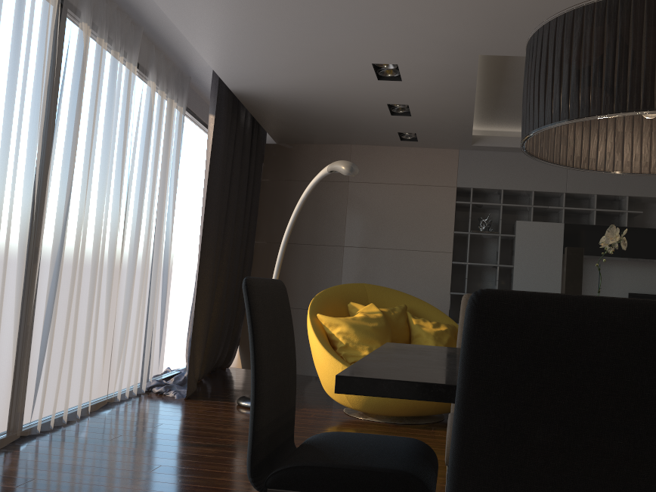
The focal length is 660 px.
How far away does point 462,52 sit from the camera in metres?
4.17

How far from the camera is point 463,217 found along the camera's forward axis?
285 inches

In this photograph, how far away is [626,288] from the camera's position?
686 centimetres

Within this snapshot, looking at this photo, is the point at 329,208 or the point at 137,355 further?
the point at 329,208

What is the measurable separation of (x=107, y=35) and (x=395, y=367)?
357 centimetres

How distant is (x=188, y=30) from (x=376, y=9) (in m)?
1.31

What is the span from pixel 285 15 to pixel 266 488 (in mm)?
2888

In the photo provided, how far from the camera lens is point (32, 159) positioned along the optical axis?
3613 millimetres

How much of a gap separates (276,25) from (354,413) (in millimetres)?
2822

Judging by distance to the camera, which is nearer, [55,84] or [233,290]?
[55,84]

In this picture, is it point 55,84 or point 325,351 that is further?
point 325,351

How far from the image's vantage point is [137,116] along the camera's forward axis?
500cm

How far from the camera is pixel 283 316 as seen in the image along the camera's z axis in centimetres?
208

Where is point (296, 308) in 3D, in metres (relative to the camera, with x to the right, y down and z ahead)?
(-0.34, 0.70, 7.55)

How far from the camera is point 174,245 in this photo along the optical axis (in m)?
5.98

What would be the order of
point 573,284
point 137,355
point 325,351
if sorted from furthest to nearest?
point 137,355, point 325,351, point 573,284

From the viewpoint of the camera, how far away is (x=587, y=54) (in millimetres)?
1608

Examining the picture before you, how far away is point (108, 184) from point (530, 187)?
165 inches

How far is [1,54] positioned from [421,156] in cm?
444

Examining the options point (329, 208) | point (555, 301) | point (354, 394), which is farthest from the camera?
point (329, 208)

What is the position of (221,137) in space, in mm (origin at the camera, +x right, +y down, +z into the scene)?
(-901, -922, 5788)

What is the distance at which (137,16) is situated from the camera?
4.65 m

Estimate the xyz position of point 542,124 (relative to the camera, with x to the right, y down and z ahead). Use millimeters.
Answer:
(576, -328, 1740)
